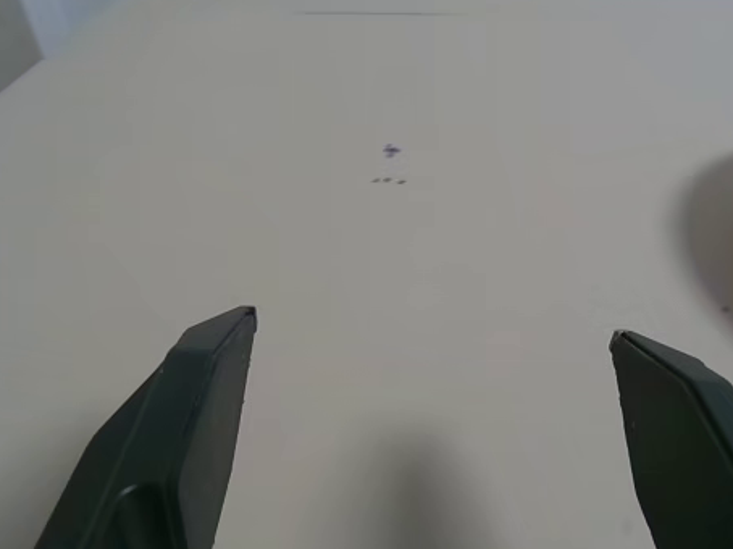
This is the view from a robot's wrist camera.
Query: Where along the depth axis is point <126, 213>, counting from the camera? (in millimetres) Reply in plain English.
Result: The depth is 257 millimeters.
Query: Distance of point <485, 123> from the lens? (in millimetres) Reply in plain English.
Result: 283 millimeters, roughly.
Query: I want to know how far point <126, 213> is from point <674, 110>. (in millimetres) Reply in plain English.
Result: ~236 millimeters
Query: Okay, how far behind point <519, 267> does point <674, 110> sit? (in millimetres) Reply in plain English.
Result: My estimate is 68 millimeters.
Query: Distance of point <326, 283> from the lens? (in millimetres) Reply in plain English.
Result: I'd estimate 216 millimeters.
